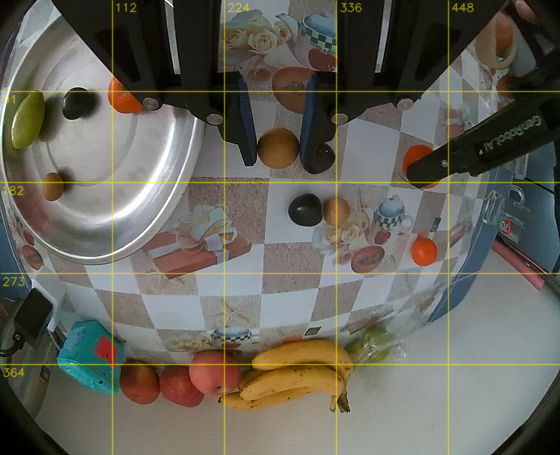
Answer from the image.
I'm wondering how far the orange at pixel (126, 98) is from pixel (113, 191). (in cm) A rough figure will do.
8 centimetres
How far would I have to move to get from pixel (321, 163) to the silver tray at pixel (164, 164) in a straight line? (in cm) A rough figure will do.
12 centimetres
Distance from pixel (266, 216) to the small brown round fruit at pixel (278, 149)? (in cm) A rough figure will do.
8 centimetres
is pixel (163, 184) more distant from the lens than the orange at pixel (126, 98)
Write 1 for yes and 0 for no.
1
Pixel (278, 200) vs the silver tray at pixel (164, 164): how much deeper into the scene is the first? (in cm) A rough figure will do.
4 centimetres
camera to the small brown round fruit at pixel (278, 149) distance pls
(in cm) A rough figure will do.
12 centimetres
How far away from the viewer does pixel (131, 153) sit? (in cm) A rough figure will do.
14 centimetres
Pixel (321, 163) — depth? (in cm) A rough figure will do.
16 centimetres
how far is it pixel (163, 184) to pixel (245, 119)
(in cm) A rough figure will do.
9 centimetres
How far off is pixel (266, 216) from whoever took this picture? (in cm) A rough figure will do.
19 centimetres
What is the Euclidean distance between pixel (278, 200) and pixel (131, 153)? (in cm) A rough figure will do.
13 centimetres
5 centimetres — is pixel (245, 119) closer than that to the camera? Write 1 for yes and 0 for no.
0
